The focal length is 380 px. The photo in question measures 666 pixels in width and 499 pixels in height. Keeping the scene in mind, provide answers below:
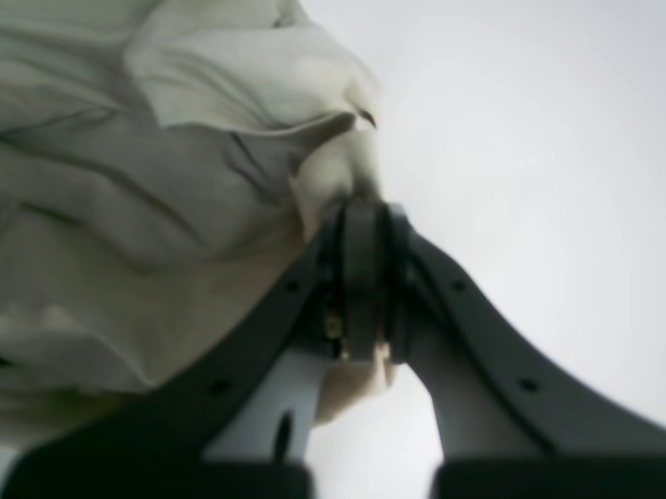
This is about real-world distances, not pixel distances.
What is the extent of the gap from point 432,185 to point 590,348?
16.5 cm

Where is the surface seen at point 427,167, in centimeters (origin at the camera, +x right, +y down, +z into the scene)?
(6.8, -5.8, 26.3)

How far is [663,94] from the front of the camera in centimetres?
30.4

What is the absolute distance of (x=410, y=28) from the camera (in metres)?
0.280

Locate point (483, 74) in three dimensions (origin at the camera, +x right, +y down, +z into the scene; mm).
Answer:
(117, -136, 282)

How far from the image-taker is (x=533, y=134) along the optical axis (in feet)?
0.920

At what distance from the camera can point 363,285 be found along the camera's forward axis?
0.307ft

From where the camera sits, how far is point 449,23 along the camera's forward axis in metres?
0.286

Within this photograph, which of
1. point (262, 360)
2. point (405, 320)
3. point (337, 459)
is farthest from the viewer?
point (337, 459)

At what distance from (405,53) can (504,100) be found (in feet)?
0.278

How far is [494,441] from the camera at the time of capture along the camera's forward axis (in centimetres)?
5.8

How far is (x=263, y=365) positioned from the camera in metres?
0.064

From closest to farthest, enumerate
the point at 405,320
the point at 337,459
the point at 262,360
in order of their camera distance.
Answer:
1. the point at 262,360
2. the point at 405,320
3. the point at 337,459

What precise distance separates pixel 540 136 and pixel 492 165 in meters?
0.051

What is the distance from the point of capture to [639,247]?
0.274 metres

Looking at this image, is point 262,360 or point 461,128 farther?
point 461,128

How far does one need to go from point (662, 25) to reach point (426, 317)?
43.4 cm

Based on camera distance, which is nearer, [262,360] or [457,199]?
[262,360]

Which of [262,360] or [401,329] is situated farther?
[401,329]

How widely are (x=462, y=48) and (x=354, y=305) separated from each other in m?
0.271

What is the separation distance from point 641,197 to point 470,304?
31.0 cm

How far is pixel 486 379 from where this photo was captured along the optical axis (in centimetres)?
5.8

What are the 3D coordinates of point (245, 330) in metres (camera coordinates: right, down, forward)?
(-0.016, 0.015, 0.074)
